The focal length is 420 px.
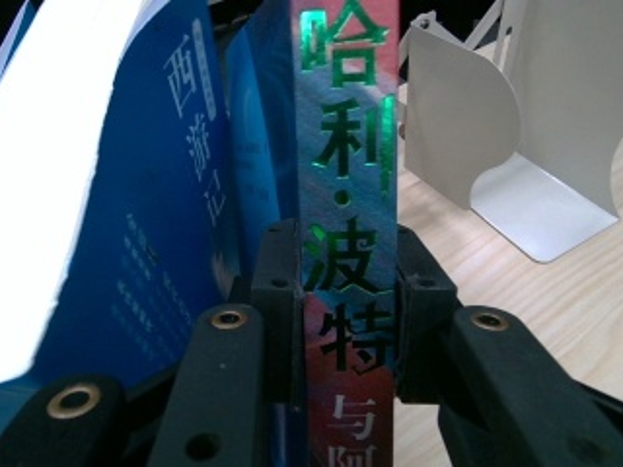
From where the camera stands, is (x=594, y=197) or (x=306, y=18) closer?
(x=306, y=18)

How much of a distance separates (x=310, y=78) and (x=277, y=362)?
0.171 ft

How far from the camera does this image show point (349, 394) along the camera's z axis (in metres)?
0.08

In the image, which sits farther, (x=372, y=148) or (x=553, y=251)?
(x=553, y=251)

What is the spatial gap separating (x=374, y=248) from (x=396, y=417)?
227 millimetres

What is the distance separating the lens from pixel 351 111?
0.07 metres

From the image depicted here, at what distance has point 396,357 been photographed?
8.3 centimetres

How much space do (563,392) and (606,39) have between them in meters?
0.33

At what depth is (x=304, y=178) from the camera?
7.6cm

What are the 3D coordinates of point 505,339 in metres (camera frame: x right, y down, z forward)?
(0.031, 0.017, 0.068)

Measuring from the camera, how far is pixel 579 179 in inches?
14.30

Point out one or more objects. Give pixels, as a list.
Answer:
- blue book [170, 195]

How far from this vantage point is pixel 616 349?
0.921 feet

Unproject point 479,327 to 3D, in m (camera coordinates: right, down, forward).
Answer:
(0.028, 0.016, 0.071)

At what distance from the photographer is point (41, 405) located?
0.06 m

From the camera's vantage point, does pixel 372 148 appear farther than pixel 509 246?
No

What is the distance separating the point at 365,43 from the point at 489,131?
0.766ft

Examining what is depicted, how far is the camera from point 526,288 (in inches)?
12.49
